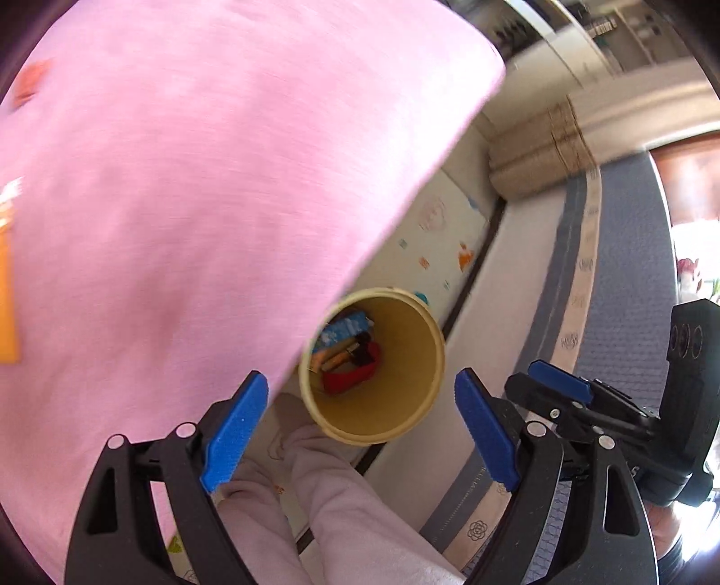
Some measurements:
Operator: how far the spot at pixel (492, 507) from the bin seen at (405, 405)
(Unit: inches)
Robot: 11.2 inches
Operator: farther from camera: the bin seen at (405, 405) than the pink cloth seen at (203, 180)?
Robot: Yes
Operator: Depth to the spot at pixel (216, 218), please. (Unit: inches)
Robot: 6.1 inches
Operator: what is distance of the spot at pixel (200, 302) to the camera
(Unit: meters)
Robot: 0.151 meters
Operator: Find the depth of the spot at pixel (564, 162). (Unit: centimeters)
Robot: 64.9 centimeters
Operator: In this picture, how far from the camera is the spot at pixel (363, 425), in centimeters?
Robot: 53.7 centimeters
